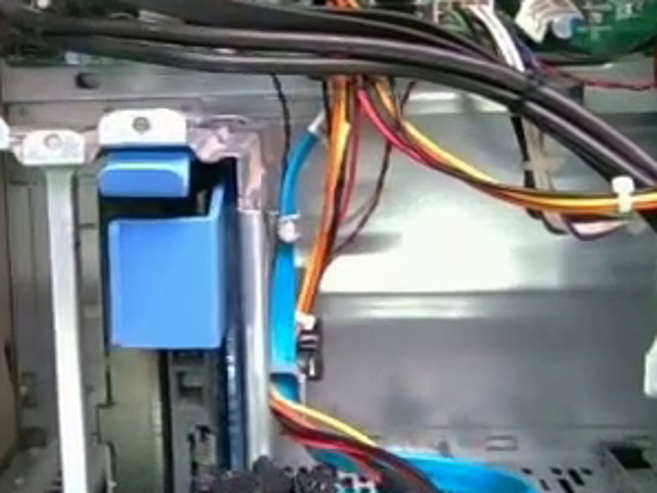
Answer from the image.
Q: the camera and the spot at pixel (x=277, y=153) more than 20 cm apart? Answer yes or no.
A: Yes.
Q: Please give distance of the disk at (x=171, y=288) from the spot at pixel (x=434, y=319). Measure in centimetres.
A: 18.2 cm.
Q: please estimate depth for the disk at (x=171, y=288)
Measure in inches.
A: 6.8 in.
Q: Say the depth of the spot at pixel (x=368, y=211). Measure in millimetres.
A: 331 mm.
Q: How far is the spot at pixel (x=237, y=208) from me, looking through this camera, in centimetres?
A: 18.3 cm.
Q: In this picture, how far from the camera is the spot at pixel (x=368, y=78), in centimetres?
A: 24.8 cm.
